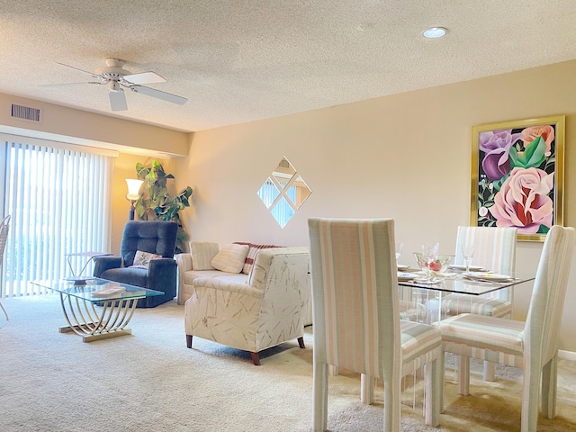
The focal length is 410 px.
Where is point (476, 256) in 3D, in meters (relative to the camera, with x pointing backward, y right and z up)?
(-3.30, 1.50, -0.32)

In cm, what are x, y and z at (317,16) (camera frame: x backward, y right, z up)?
(-274, 19, 132)

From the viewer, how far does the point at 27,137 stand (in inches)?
213

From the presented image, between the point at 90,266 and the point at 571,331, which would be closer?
the point at 571,331

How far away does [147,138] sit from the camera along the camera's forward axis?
6.13m

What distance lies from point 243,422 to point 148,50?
2.84m

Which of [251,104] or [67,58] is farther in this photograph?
[251,104]

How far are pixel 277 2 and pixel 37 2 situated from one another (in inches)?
59.8

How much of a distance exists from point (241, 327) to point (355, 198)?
2222mm

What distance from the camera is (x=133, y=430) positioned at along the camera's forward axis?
80.7 inches

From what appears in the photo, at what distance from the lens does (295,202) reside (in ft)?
17.4

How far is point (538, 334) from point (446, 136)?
2.51m

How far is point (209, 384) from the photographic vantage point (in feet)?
8.77

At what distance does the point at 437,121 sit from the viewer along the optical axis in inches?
163

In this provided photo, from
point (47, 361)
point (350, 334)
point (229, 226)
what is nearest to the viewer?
point (350, 334)

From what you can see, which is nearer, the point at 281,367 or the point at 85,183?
the point at 281,367

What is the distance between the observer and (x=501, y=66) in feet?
11.8

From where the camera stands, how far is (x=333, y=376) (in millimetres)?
2875

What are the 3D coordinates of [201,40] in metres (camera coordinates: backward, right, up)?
(-3.14, -0.66, 1.34)

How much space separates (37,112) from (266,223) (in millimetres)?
3093

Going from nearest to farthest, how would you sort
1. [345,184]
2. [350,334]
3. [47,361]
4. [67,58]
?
1. [350,334]
2. [47,361]
3. [67,58]
4. [345,184]

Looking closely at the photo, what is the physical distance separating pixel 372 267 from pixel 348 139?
10.5 feet

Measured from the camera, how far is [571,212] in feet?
11.2
